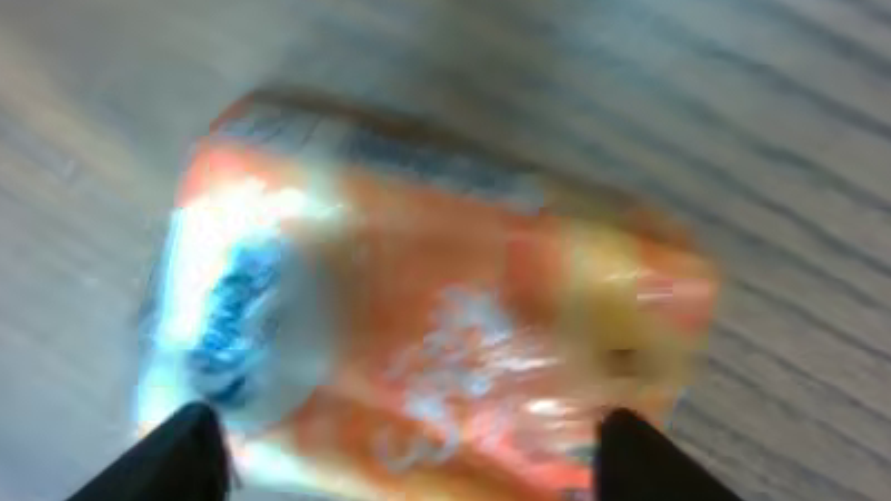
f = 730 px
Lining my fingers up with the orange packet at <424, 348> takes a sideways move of 0.001 metres to the right.
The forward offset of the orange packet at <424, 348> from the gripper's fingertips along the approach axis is 0.010 metres.
